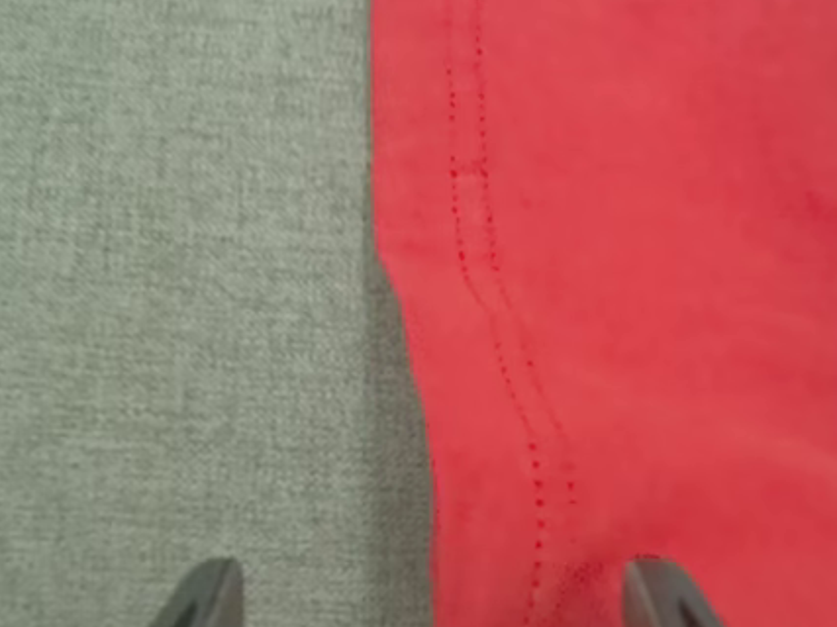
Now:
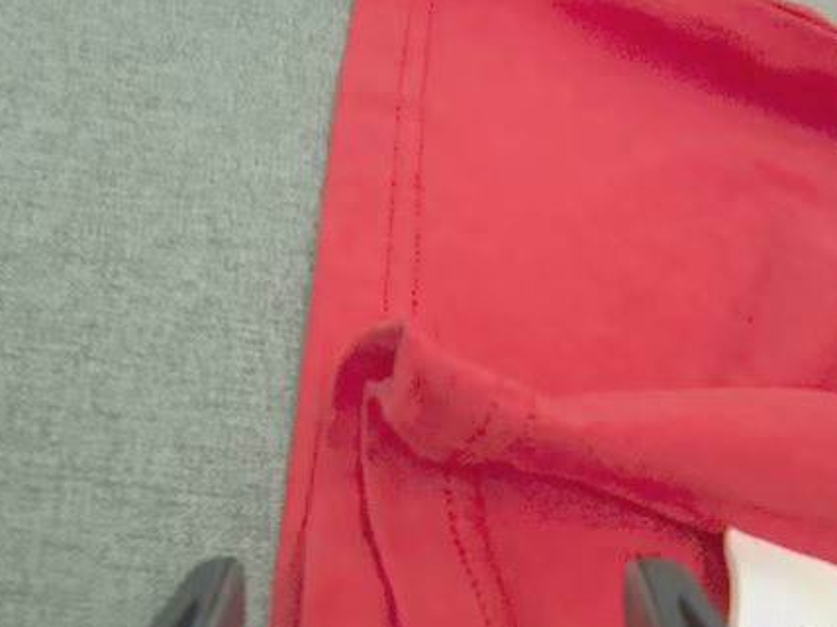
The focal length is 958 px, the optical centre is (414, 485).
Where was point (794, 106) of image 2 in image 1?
out of view
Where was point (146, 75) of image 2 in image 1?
out of view
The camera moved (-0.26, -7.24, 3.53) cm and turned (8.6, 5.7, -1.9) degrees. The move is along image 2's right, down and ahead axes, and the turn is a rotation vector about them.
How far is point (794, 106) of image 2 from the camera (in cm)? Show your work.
Same point in image 1: out of view, so can't triangulate
Depth ≈ 21.8 cm
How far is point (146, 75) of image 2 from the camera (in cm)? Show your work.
Same point in image 1: out of view, so can't triangulate
Depth ≈ 17.4 cm
